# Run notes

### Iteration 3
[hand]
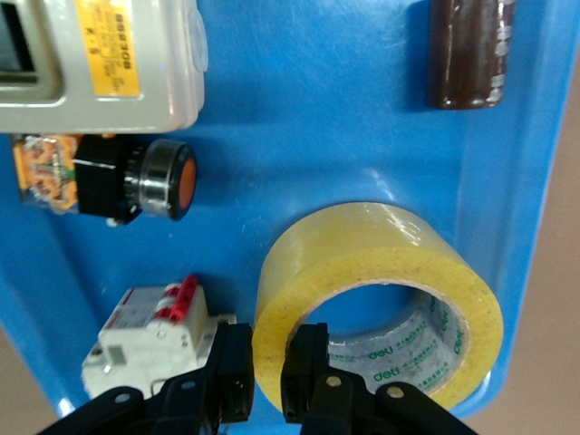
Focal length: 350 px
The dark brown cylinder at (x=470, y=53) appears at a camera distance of 129 mm.
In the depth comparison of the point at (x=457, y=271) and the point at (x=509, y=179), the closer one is the point at (x=457, y=271).
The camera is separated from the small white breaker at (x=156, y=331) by 171 mm.

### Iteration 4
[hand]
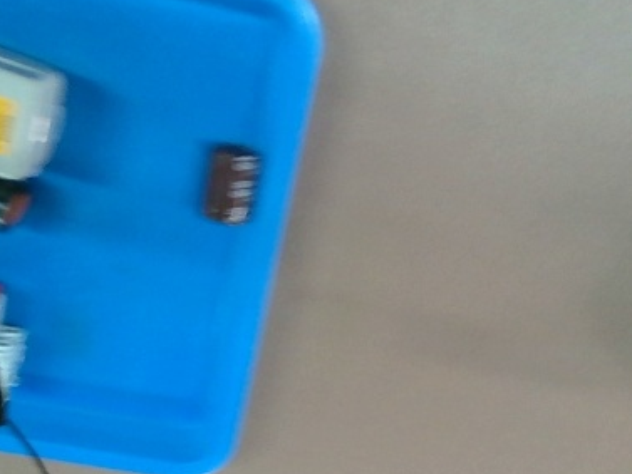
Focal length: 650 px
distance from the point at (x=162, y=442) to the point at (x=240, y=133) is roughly 223 mm
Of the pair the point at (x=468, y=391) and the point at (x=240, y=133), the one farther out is the point at (x=468, y=391).
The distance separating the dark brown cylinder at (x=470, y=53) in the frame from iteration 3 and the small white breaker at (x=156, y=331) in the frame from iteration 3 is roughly 181 mm.
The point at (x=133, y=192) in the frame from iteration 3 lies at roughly 144 mm from the camera.
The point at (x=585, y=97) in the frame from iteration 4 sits 397 mm from the camera.
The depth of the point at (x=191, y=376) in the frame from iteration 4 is 445 mm.
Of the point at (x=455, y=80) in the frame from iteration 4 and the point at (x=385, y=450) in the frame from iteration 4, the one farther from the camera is the point at (x=385, y=450) in the frame from iteration 4.
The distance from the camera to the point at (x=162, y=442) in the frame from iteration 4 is 443 mm.
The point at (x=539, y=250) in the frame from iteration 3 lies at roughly 201 mm from the camera.
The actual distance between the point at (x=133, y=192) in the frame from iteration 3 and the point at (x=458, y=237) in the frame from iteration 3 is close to 163 mm.
